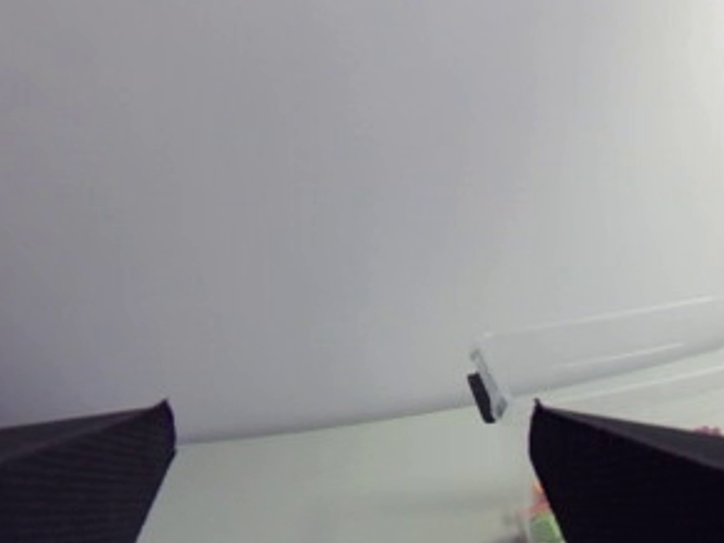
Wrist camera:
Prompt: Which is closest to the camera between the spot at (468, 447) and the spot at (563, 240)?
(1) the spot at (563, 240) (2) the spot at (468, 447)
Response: (2) the spot at (468, 447)

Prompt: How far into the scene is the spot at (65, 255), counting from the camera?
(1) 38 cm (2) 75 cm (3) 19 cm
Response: (2) 75 cm

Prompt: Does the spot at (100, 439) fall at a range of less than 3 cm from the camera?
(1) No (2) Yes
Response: (1) No

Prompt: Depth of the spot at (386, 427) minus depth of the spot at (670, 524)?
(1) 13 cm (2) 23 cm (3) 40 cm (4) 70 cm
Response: (4) 70 cm

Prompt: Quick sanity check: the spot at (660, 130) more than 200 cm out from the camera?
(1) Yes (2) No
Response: (2) No

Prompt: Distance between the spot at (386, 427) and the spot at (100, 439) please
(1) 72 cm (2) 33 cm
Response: (1) 72 cm

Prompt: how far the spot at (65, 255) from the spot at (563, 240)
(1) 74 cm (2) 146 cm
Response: (1) 74 cm

